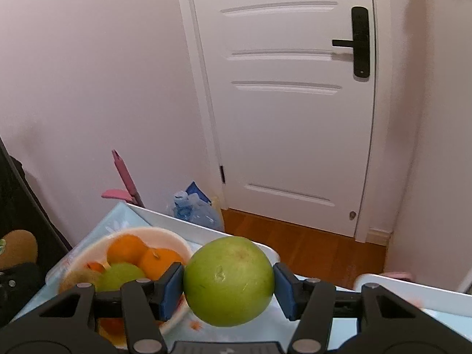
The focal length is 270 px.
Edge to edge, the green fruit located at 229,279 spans 4.6cm.
